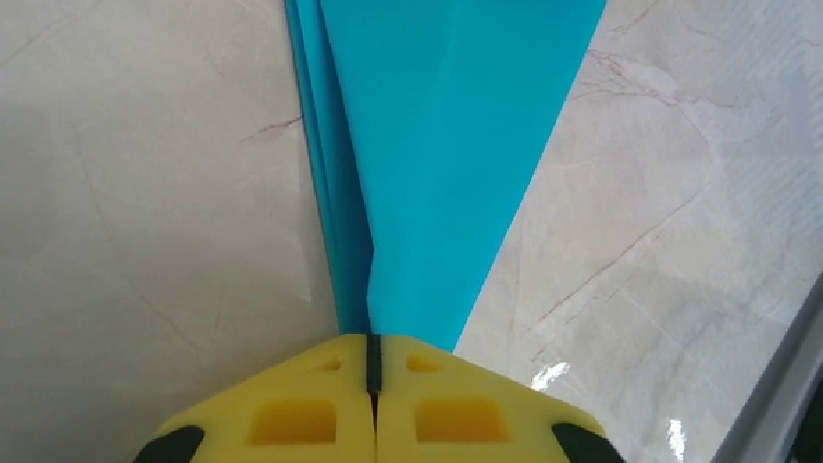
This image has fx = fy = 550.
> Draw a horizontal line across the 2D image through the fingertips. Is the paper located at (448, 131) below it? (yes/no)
No
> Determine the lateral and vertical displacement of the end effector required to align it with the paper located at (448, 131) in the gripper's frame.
0.6in to the right and 1.1in up
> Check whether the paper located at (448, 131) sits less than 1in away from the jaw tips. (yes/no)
No
